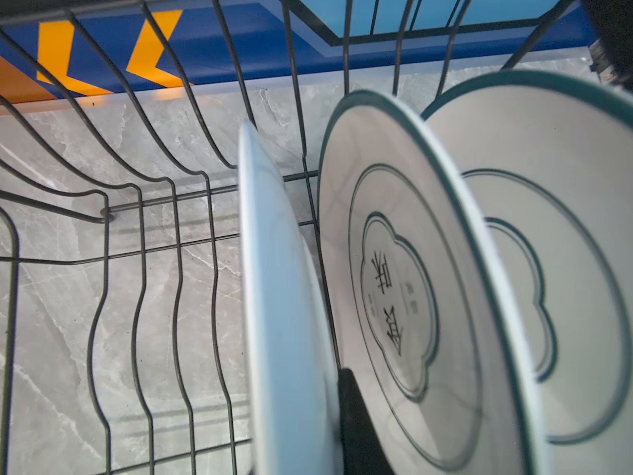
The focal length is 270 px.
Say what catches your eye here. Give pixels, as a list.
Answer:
- foremost standing plate (284, 288)

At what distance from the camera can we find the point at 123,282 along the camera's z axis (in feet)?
0.74

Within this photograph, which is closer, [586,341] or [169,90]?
[586,341]

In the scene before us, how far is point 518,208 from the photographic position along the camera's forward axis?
4.10 inches

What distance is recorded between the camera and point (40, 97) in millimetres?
273

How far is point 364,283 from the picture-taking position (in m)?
0.14

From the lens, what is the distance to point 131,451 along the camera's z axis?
0.670 ft

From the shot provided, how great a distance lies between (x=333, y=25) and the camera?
23.0 centimetres

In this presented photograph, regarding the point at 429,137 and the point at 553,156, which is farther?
the point at 553,156

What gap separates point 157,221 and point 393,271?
0.684ft

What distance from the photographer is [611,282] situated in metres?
0.08

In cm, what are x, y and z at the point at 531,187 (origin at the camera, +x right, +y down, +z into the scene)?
(8.1, -1.8, 9.7)

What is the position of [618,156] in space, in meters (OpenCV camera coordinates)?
(0.079, -0.020, 0.066)

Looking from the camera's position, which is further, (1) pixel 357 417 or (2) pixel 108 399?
(2) pixel 108 399

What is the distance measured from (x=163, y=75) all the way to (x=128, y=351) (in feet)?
0.78

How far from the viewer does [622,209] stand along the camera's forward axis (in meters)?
0.07
